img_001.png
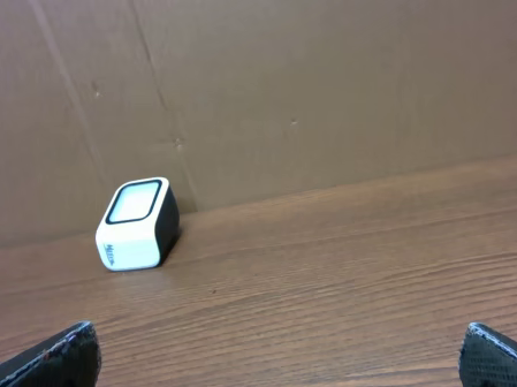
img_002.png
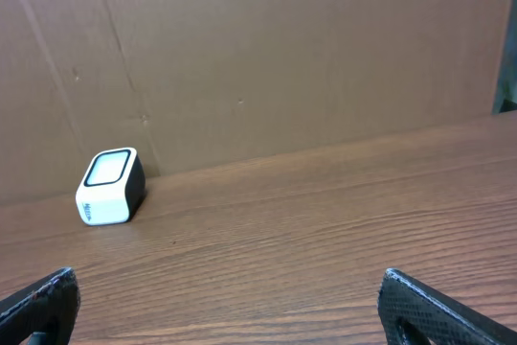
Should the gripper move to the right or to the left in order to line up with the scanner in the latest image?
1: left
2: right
1
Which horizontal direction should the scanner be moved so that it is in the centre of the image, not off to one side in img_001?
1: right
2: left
1
